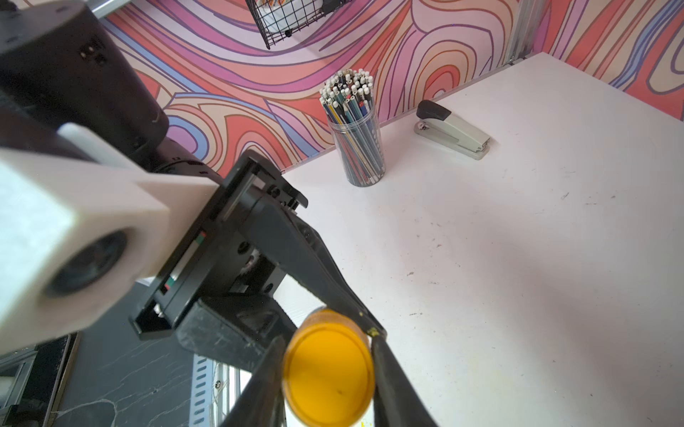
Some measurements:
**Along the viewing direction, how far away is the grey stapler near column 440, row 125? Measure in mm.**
Somewhere near 462 mm.

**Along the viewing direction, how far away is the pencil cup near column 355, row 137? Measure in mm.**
Somewhere near 404 mm.

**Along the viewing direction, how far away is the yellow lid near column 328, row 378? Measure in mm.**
Somewhere near 83 mm.

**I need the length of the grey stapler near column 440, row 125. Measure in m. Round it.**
It's about 0.14 m long.

